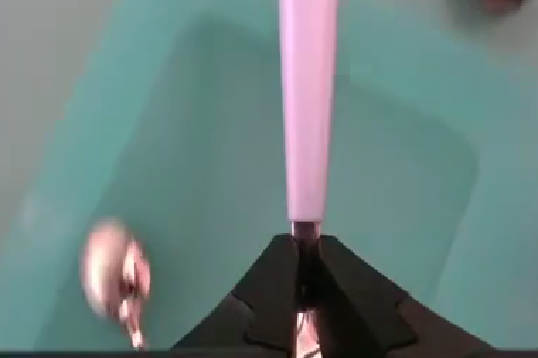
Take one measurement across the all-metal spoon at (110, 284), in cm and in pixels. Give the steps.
Actual size ≈ 2.9 cm
Opposite edges: (82, 284), (149, 284)
Size in the image = 149 − 82 = 67 px
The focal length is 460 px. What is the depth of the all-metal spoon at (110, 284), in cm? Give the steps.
Depth = focal length × actual size ÷ size in the image = 460 × 2.9 ÷ 67 = 19.9 cm
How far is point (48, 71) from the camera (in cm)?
21.0
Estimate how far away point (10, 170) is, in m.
0.206
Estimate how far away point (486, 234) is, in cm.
23.4
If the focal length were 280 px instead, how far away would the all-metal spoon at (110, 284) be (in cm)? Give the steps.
Depth = focal length × actual size ÷ size in the image = 280 × 2.9 ÷ 67 = 12.1 cm
